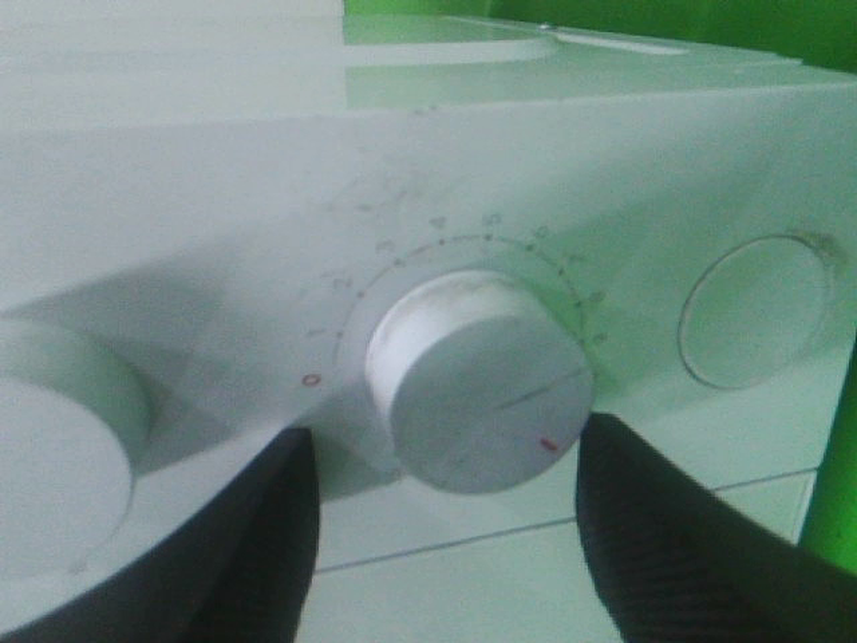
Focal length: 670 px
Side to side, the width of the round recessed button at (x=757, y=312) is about 0.03 metres.
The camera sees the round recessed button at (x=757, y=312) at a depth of 0.14 metres.
